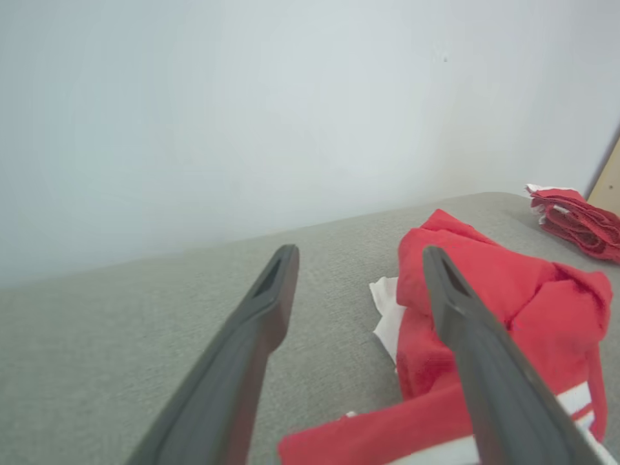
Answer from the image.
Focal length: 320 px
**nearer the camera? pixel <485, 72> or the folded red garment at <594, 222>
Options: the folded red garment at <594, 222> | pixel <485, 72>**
the folded red garment at <594, 222>

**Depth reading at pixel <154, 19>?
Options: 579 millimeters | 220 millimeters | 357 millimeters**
357 millimeters

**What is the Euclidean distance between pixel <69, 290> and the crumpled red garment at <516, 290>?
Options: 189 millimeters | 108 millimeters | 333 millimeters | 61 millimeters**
333 millimeters

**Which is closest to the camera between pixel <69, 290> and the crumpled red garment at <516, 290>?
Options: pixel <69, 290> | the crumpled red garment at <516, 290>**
the crumpled red garment at <516, 290>

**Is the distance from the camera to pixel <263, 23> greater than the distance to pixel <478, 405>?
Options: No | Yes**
Yes

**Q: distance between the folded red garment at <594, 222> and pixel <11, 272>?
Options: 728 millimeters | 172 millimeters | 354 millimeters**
728 millimeters

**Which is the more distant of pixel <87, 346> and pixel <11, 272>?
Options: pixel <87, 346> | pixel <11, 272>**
pixel <11, 272>

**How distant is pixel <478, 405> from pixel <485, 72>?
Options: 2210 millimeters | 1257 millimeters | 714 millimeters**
714 millimeters

